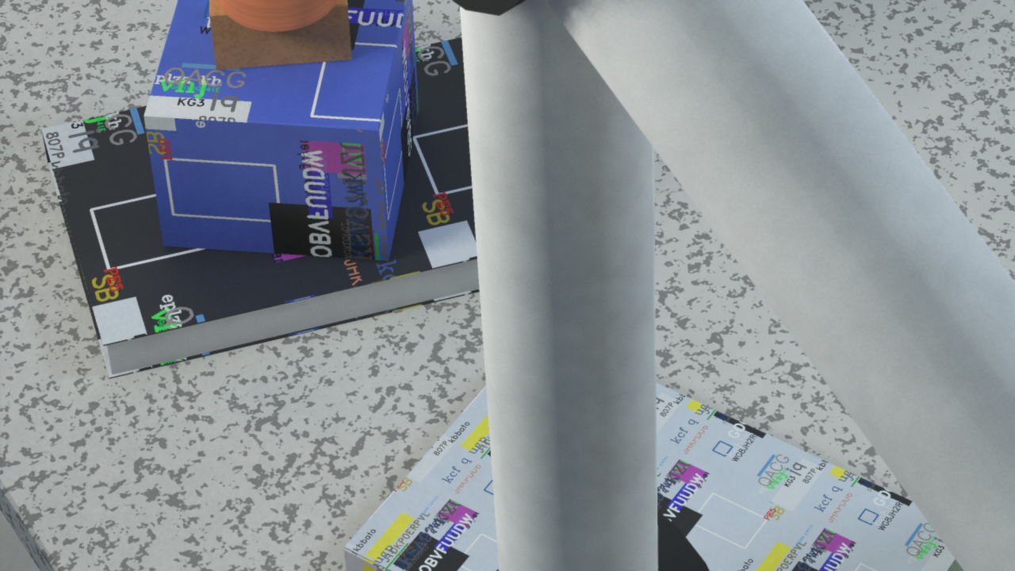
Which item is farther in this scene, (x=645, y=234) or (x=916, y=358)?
(x=645, y=234)

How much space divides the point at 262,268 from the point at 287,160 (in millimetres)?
71

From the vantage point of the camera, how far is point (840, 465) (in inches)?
56.27

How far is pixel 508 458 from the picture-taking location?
104.4cm

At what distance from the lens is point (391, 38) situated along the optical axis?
147.7 centimetres

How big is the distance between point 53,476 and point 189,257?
14.1cm

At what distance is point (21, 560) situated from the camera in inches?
86.22

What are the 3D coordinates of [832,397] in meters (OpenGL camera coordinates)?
(0.162, -0.056, -1.460)

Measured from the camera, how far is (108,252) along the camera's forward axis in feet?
4.943

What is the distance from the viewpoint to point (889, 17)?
166.0 centimetres

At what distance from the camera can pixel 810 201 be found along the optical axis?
0.821m

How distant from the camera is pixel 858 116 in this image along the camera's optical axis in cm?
83.0

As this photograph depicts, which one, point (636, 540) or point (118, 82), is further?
point (118, 82)

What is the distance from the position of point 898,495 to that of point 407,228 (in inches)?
11.92

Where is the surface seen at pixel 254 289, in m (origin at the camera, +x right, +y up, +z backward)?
(-0.129, -0.002, -1.486)

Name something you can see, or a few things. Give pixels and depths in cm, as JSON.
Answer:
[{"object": "box", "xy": [281, 44], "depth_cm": 145.4}]

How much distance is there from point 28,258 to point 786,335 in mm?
401

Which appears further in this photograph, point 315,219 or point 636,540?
point 315,219
